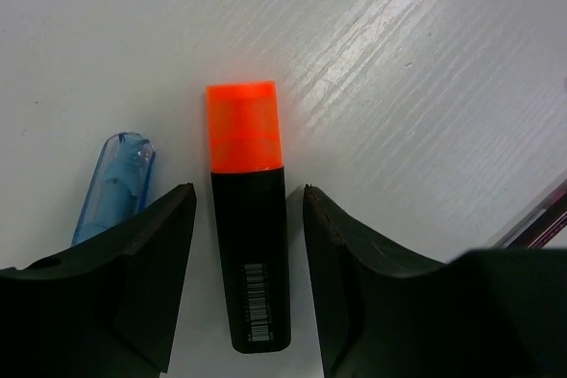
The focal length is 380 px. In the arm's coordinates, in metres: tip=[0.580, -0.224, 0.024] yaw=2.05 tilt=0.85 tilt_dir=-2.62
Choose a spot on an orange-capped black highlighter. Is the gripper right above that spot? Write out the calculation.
Orange-capped black highlighter: pixel (247, 176)
Where the gripper would land: (246, 194)
Offset right in the picture ≈ 0.001 m
Offset up in the picture ≈ 0.009 m
Picture right, in the arm's axes = (cos(yaw), sin(yaw)) = (cos(2.05), sin(2.05)) = (-0.461, 0.887)
Picture up, in the arm's axes = (-sin(yaw), cos(yaw)) = (-0.887, -0.461)
Move = offset right * picture right + offset up * picture up = 0.001 * (-0.461, 0.887) + 0.009 * (-0.887, -0.461) = (-0.008, -0.003) m
Goal = tip + move = (0.580, -0.224) + (-0.008, -0.003) = (0.572, -0.227) m
Length of the move = sqrt((-0.008)^2 + (-0.003)^2) = 0.009 m
Lined up (within 0.02 m)? 0.009 < 0.02, so yes
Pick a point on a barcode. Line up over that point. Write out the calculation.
Barcode: pixel (254, 272)
Where the gripper would land: (246, 194)
Offset right in the picture ≈ 0.003 m
Offset up in the picture ≈ -0.027 m
Picture right, in the arm's axes = (cos(yaw), sin(yaw)) = (cos(2.05), sin(2.05)) = (-0.461, 0.887)
Picture up, in the arm's axes = (-sin(yaw), cos(yaw)) = (-0.887, -0.461)
Move = offset right * picture right + offset up * picture up = 0.003 * (-0.461, 0.887) + (-0.027) * (-0.887, -0.461) = (0.023, 0.015) m
Goal = tip + move = (0.580, -0.224) + (0.023, 0.015) = (0.603, -0.209) m
Length of the move = sqrt(0.023^2 + 0.015^2) = 0.027 m
Lined up before the move (within 0.02 m)? 0.027 >= 0.02, so no
